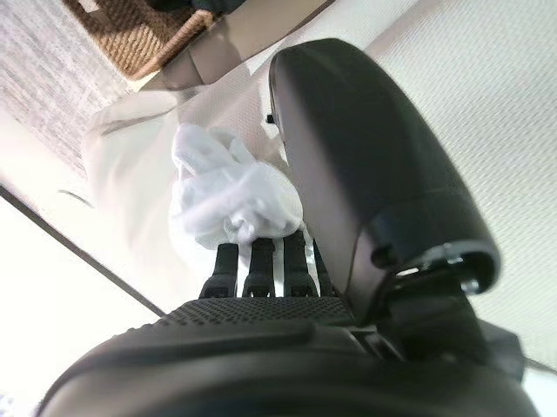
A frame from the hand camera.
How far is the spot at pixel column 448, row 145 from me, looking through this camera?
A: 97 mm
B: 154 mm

B

